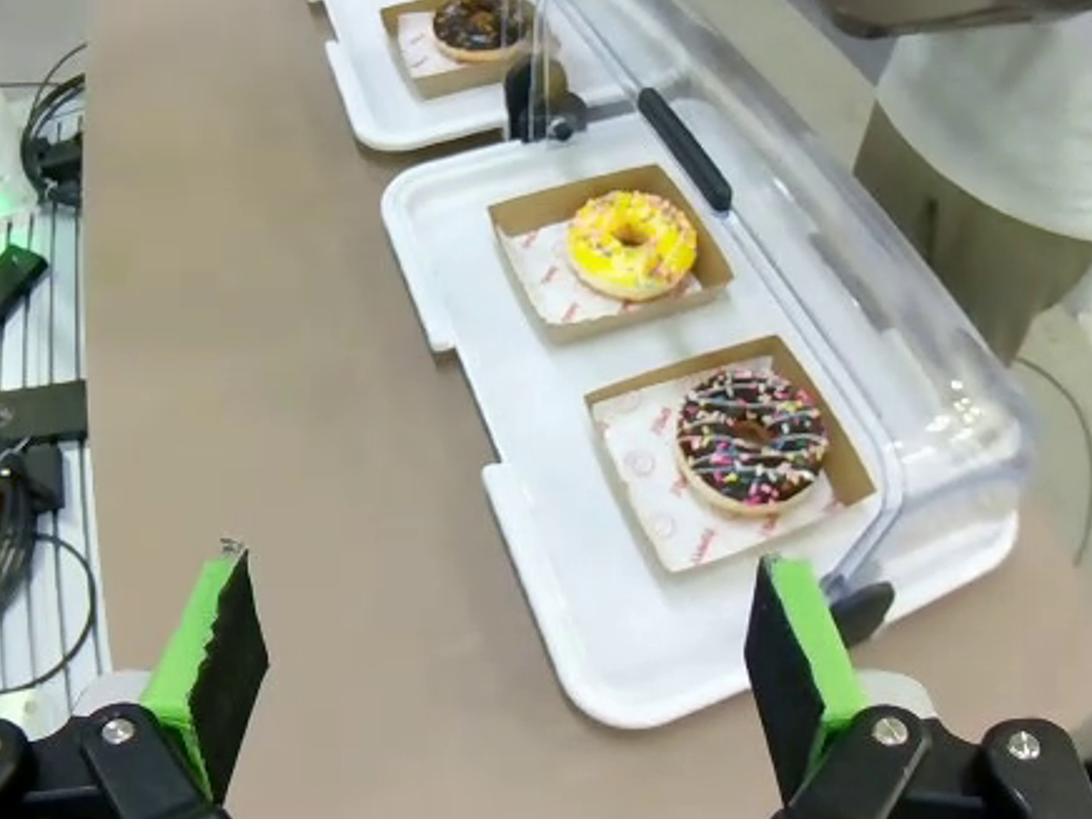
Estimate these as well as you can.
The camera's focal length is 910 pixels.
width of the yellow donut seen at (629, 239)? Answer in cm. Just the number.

9

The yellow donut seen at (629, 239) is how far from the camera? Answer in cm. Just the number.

66

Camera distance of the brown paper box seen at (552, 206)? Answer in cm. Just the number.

69

